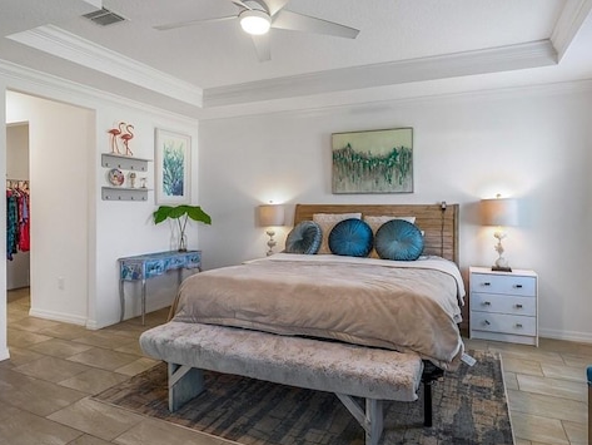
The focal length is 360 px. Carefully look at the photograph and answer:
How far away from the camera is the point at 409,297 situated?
2.17 metres

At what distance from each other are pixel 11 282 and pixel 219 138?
419cm

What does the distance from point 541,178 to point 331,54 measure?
253cm

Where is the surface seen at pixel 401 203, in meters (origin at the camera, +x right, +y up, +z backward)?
(1.27, 0.23, -4.16)

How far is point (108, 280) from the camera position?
436 cm

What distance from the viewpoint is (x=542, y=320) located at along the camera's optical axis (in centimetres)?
354

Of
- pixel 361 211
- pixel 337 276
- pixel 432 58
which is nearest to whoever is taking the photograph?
pixel 337 276

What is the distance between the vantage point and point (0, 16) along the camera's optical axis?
255 centimetres

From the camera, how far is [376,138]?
4229mm

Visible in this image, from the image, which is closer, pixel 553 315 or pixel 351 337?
pixel 351 337

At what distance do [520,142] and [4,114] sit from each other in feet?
16.4

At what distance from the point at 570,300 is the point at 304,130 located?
3604mm

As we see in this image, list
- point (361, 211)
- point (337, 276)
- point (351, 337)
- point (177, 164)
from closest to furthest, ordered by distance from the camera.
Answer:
point (351, 337)
point (337, 276)
point (361, 211)
point (177, 164)

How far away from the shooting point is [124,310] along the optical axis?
4.55m

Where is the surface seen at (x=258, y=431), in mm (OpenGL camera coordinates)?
(-211, -1246, -2235)

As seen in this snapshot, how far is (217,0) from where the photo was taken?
2.59m

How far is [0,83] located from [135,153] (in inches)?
57.7

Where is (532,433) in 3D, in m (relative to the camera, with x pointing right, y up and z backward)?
(1.42, -1.26, -2.06)

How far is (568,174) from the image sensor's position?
3361 millimetres

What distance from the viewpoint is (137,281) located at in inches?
184

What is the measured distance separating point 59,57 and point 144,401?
2.88 metres

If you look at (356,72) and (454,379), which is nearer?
(454,379)

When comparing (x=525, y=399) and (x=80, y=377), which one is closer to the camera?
(x=525, y=399)
